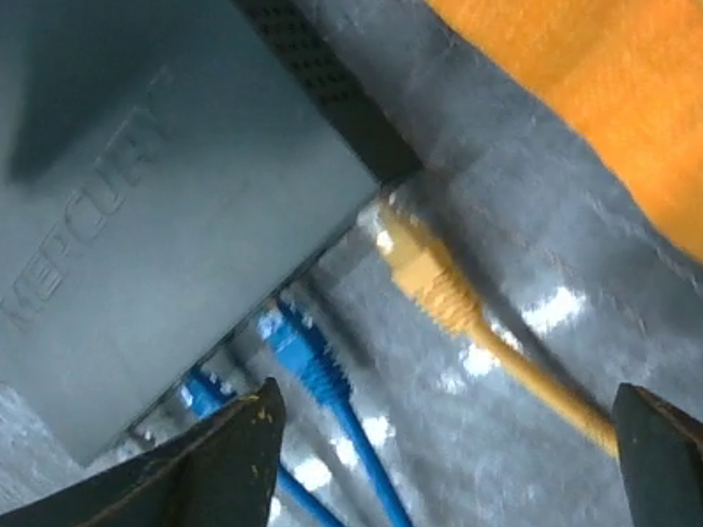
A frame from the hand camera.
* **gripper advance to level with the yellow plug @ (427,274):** 1.4 inches
